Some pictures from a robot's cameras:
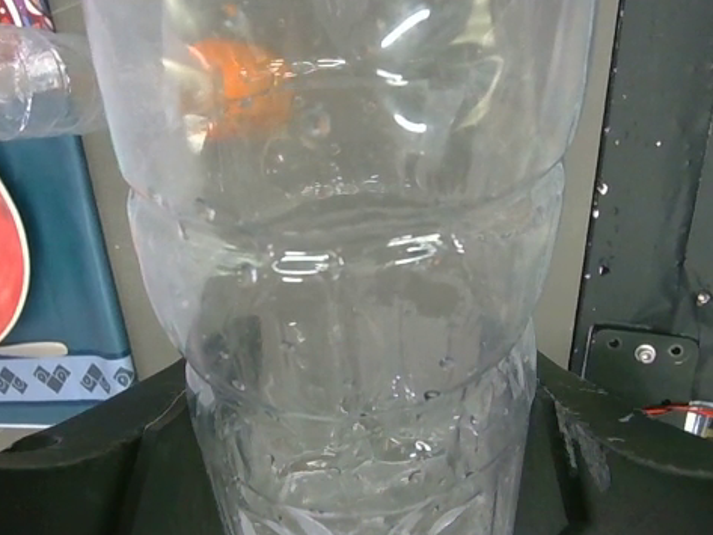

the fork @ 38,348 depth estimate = 558 mm.
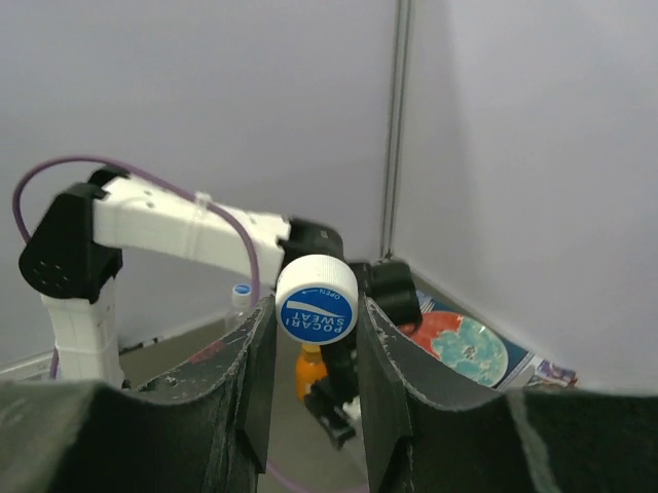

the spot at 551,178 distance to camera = 709 mm.
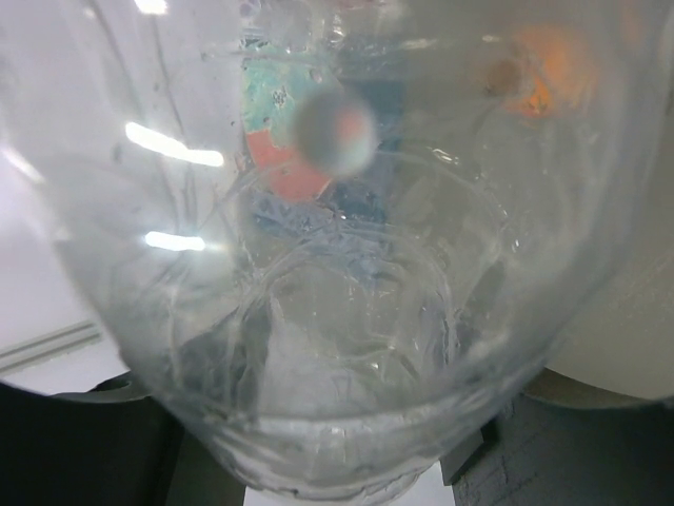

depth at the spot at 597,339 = 362 mm.
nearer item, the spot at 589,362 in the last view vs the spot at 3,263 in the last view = The spot at 589,362 in the last view.
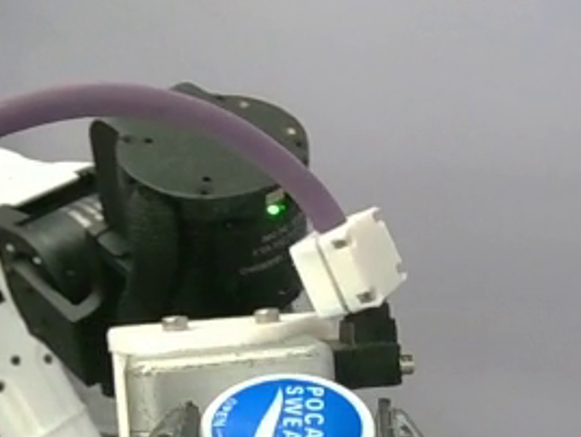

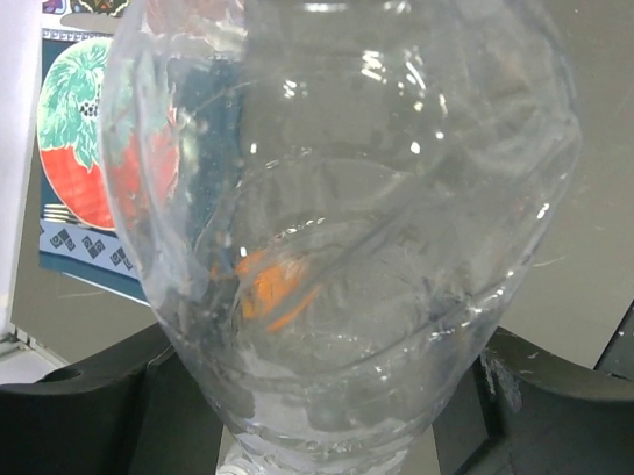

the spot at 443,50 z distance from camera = 372 mm.
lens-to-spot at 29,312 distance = 684 mm.
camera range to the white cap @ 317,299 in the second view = 133 mm.
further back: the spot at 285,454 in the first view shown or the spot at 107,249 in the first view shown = The spot at 107,249 in the first view shown.
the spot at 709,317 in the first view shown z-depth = 389 mm.
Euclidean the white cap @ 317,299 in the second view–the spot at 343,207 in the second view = 910 mm.
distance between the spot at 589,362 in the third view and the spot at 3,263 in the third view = 744 mm.
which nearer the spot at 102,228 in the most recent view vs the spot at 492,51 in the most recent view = The spot at 492,51 in the most recent view.
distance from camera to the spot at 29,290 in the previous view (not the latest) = 289 mm.
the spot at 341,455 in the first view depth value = 89 mm.
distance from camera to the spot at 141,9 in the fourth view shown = 701 mm.
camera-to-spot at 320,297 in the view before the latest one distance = 181 mm.
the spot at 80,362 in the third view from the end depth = 665 mm.
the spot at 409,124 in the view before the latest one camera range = 688 mm.
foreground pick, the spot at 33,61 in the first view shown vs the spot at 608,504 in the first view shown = The spot at 608,504 in the first view shown.
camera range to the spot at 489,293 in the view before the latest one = 745 mm.
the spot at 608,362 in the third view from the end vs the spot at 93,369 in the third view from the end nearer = The spot at 608,362 in the third view from the end.
